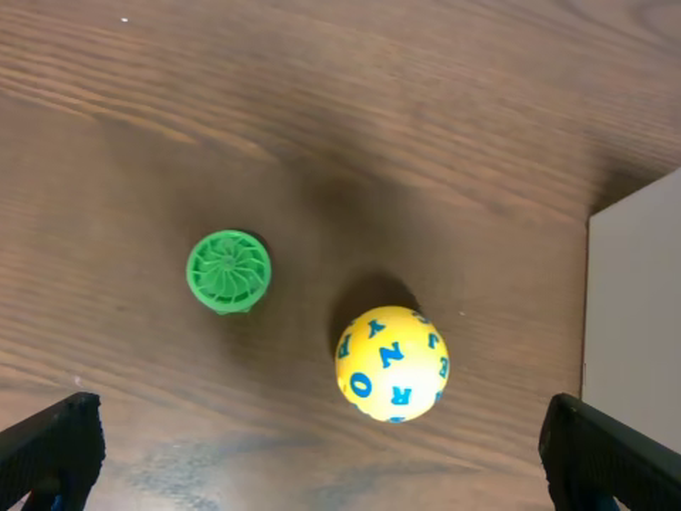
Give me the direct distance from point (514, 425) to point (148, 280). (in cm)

They're about 26.1 centimeters apart.

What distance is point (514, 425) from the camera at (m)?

That's 0.312 meters.

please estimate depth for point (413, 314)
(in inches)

About 10.5 inches from the camera.

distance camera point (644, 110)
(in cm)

Point (644, 110) sits about 41.8 centimeters away.

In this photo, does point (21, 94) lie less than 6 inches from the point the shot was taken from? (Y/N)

N.

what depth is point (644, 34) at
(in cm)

Point (644, 34) sits about 44.6 centimeters away.

